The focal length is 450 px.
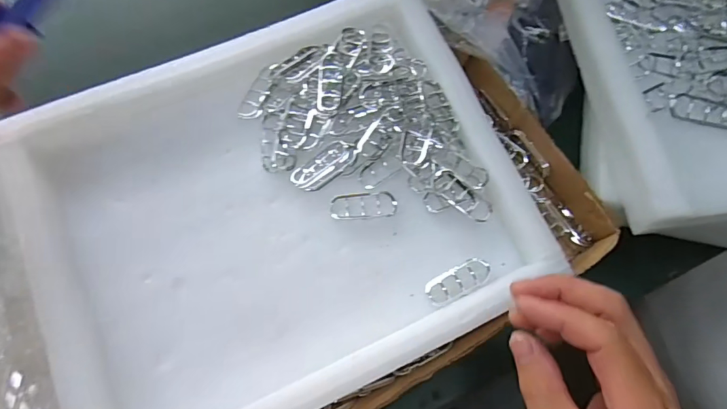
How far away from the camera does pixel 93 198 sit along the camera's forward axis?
1.126 ft

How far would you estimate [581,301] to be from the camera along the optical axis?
0.826 feet

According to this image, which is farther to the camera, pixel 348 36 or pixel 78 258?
pixel 348 36

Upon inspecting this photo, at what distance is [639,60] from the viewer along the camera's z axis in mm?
366

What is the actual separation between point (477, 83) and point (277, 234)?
236 millimetres

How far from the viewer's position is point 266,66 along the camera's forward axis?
14.80 inches

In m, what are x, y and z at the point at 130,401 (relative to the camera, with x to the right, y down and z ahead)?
(-0.157, 0.133, 0.302)

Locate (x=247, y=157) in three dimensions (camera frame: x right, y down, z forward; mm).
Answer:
(-94, -38, 363)

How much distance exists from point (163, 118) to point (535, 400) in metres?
0.334

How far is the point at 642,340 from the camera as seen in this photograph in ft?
0.777

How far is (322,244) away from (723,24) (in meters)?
0.372

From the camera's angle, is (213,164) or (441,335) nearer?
(441,335)

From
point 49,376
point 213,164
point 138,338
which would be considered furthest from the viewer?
point 213,164

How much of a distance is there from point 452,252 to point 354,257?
0.252 ft

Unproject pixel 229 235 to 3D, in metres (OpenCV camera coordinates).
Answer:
(-0.105, 0.024, 0.353)

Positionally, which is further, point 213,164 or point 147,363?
point 213,164

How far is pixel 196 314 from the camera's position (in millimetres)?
334

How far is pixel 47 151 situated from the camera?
1.100ft

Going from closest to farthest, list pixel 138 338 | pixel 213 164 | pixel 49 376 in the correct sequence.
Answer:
pixel 49 376, pixel 138 338, pixel 213 164

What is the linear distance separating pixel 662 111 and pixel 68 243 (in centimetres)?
46.3

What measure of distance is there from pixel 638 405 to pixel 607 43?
274 millimetres

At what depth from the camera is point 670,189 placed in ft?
1.038

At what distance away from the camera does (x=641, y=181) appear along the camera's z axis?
32.9 centimetres
